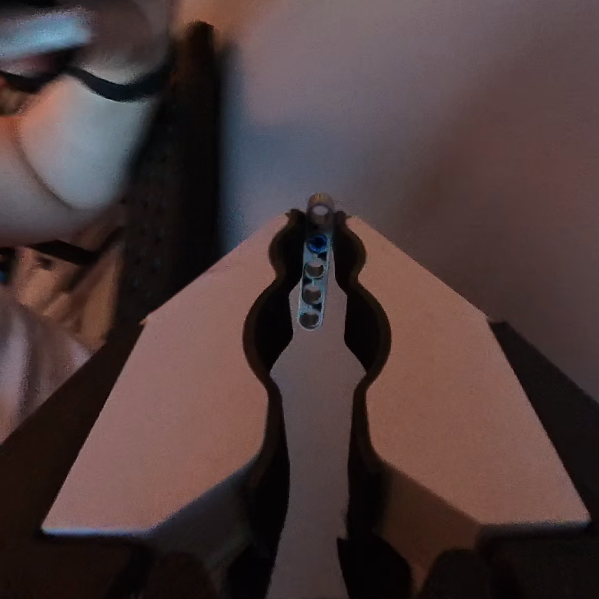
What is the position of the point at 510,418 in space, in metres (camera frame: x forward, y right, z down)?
(0.078, 0.030, 0.016)

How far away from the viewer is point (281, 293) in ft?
0.350

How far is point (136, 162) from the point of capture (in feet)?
1.357

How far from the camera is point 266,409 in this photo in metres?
0.081

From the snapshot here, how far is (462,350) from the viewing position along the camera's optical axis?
0.293 feet

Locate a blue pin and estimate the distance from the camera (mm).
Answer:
(315, 243), 140 mm

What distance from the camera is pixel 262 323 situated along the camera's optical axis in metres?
0.098

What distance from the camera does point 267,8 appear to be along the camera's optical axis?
1.197 feet

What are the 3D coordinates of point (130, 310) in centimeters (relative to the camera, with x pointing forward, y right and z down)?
(31.5, -9.4, 0.4)

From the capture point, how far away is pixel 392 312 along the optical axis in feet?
0.319

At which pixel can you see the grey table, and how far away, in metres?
(559, 247), 0.149 metres

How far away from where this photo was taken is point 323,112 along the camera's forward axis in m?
0.267
